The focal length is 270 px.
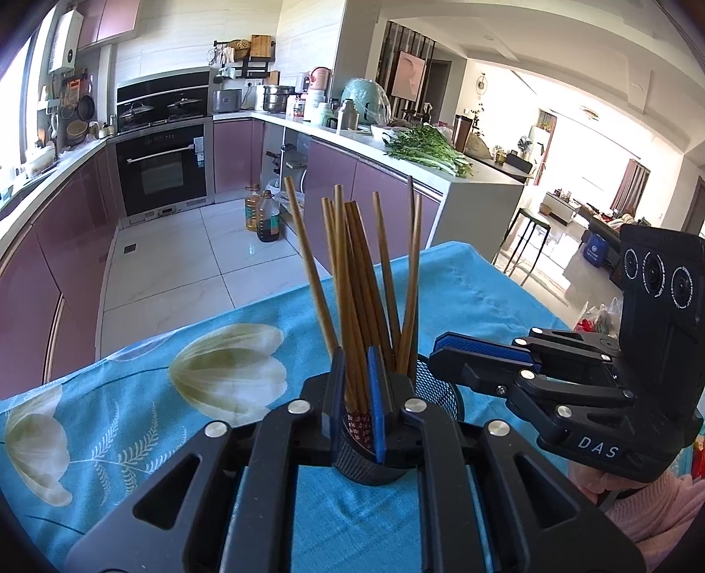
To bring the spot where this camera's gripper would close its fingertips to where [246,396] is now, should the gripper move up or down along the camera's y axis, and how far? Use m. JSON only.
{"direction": "down", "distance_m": 0.074}

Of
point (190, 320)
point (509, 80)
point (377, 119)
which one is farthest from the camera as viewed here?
point (509, 80)

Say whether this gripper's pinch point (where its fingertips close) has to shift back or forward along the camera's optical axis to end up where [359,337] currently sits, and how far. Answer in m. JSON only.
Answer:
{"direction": "forward", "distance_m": 0.025}

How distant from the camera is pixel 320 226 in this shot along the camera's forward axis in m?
1.351

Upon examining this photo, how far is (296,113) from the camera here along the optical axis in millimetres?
1498

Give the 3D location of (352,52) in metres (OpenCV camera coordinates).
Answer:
(-0.019, -1.493, 1.262)

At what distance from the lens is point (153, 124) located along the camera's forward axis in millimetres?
1352

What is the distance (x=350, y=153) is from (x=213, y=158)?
1.481 metres

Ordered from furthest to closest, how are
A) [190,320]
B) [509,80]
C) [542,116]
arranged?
[542,116]
[509,80]
[190,320]

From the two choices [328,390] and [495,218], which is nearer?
[328,390]

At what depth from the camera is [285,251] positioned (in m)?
1.687

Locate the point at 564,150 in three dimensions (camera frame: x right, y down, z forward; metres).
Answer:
(4.065, -2.622, 3.586)

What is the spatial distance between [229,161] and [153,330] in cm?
149.8

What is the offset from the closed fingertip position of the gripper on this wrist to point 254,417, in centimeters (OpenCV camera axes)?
(-9.4, 8.8, 8.8)

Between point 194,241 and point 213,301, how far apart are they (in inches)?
25.03

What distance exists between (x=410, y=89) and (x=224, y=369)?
12.923ft

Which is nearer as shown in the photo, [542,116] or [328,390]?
[328,390]

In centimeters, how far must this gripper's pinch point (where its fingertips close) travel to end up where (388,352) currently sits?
4.2

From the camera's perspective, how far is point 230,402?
225 mm

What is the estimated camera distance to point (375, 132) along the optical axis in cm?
98.4

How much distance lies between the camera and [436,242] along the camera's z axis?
783 mm

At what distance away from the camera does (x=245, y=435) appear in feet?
0.226

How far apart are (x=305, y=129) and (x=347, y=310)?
1300 millimetres

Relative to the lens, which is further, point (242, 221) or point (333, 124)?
point (242, 221)

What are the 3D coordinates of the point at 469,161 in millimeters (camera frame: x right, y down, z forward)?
(513, -559, 1056)

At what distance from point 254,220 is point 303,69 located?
124.5 cm

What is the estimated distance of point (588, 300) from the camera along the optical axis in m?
2.168
